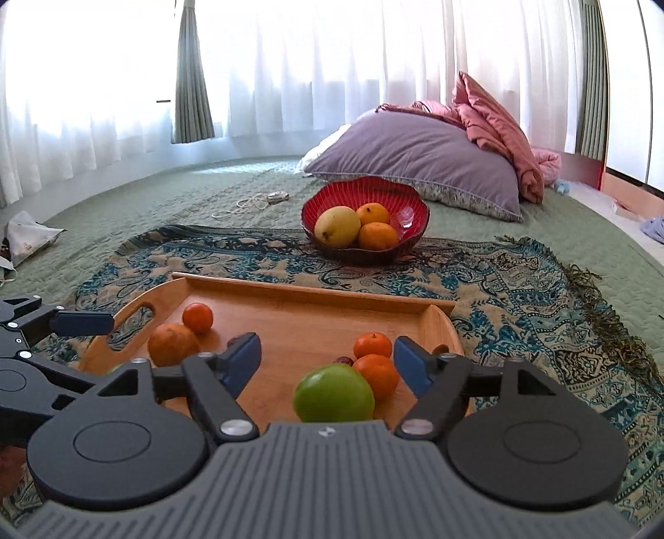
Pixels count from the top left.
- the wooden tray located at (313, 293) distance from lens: 366 mm
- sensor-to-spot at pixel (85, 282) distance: 420 mm
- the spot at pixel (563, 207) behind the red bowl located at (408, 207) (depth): 252 mm
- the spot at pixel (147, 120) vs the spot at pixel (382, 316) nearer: the spot at pixel (382, 316)
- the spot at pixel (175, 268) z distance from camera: 464 mm
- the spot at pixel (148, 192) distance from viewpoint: 1072 mm
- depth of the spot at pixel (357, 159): 900 mm
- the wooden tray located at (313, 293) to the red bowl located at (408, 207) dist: 270 mm
